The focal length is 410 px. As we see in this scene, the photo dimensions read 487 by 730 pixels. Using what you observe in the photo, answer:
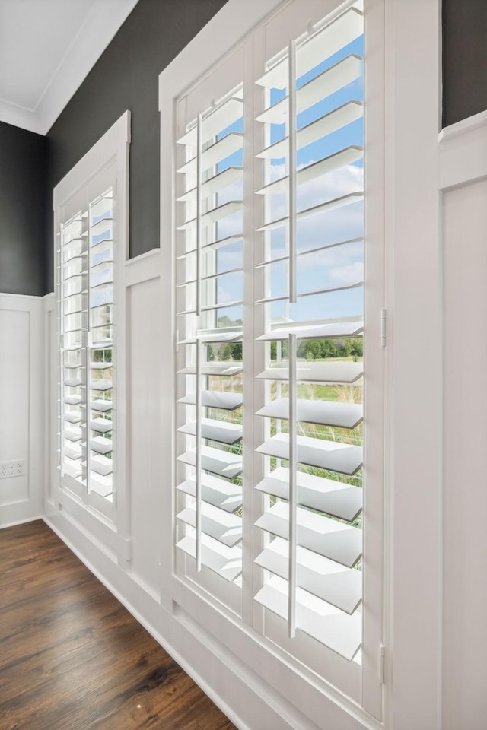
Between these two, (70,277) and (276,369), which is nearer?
(276,369)

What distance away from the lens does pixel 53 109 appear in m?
2.55

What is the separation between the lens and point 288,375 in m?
1.04

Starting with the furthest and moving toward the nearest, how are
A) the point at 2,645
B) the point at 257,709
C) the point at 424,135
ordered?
the point at 2,645 → the point at 257,709 → the point at 424,135

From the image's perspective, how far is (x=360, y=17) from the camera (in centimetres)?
91

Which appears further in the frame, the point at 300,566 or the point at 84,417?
the point at 84,417

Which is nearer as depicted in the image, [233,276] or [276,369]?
[276,369]

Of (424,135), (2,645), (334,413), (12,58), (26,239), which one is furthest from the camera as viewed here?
(26,239)

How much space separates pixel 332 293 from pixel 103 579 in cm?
182

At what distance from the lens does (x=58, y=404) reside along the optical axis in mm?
2557

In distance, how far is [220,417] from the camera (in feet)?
4.56

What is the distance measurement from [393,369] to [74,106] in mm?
2455

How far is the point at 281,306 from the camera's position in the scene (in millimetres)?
1147

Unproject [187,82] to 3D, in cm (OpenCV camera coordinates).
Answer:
(-19, -96, 139)

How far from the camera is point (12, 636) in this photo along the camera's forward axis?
1.61m

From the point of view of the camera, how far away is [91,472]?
214 cm

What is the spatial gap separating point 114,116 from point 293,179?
53.7 inches

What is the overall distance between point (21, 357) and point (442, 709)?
2.87 meters

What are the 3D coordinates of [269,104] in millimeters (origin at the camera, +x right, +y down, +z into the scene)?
(74, -737, 1158)

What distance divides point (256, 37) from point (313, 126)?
0.42 meters

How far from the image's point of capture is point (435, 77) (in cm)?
76

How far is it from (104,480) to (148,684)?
0.95 m

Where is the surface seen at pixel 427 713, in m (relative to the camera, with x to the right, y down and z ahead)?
(0.35, 0.66, 0.77)
